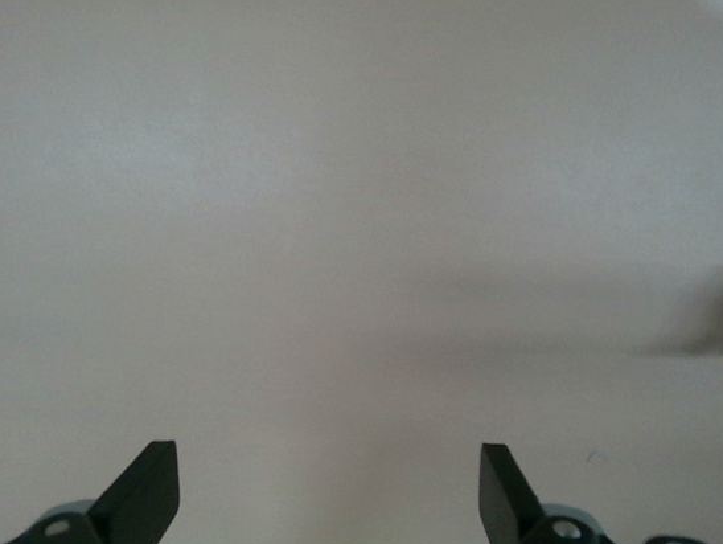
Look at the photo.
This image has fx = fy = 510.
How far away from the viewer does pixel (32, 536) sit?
about 12 cm

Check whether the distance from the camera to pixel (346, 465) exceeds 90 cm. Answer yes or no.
no

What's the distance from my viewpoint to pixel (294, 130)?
about 62 cm

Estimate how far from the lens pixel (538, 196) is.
about 64 cm

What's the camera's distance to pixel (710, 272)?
about 66 cm

